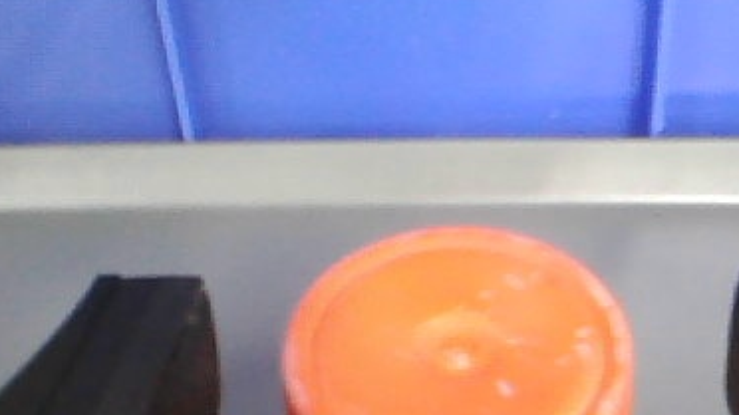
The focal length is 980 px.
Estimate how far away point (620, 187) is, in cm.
28.7
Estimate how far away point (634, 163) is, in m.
0.286
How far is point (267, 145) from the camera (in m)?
0.286
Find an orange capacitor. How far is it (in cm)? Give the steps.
Location: (455, 358)
Opposite edges: (289, 402), (630, 402)
Apparent span = 630 − 289 = 341 px
Actual span ≈ 4.1 cm
Distance = focal length × actual span / apparent span = 980 × 4.1 / 341 = 11.8 cm
